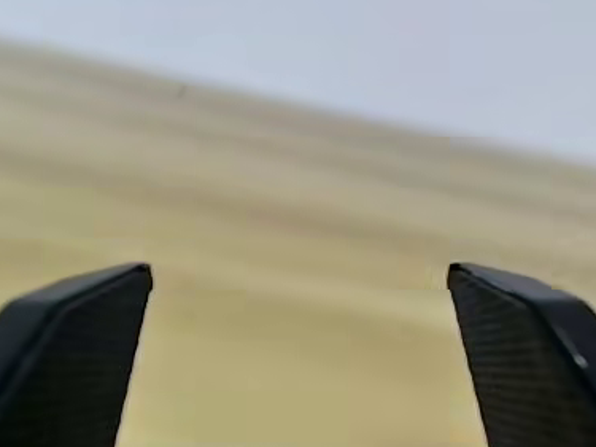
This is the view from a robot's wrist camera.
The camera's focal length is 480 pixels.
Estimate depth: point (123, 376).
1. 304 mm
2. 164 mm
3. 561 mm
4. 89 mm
4.
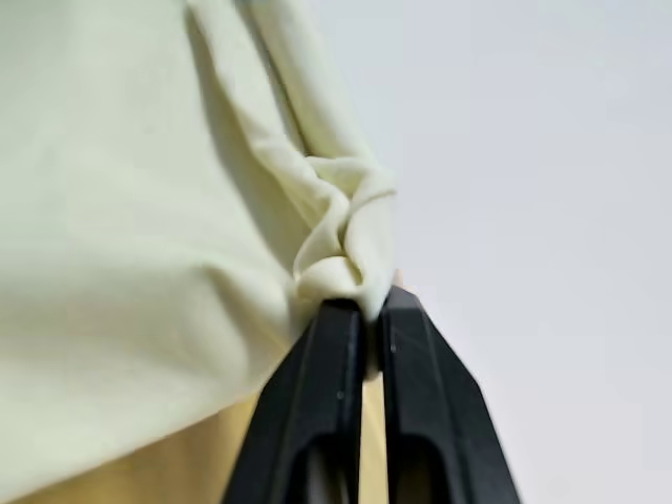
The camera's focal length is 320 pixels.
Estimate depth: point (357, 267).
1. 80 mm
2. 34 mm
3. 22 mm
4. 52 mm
1.
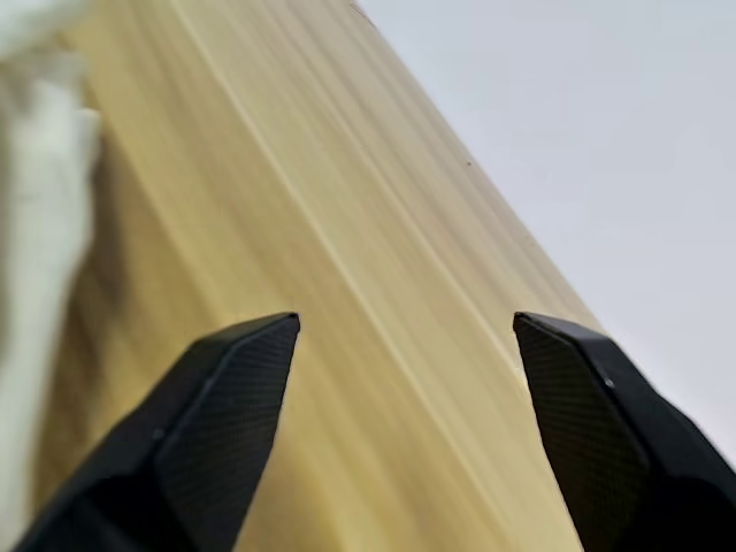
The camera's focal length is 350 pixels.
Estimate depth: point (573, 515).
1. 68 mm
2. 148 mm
1.
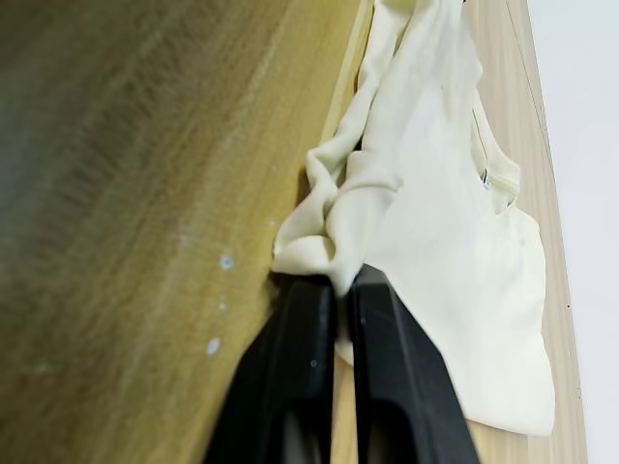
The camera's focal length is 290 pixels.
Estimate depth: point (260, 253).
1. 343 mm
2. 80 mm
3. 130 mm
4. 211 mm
2.
